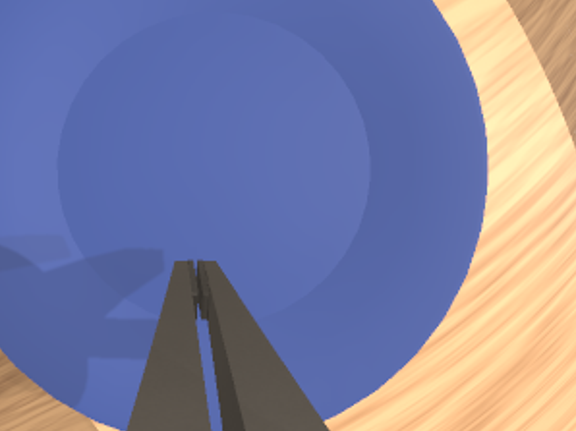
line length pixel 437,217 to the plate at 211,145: 88 mm
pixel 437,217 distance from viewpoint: 156 mm
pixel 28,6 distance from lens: 115 mm
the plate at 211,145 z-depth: 146 mm
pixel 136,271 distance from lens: 146 mm
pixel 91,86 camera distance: 135 mm
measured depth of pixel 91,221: 141 mm
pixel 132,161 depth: 141 mm
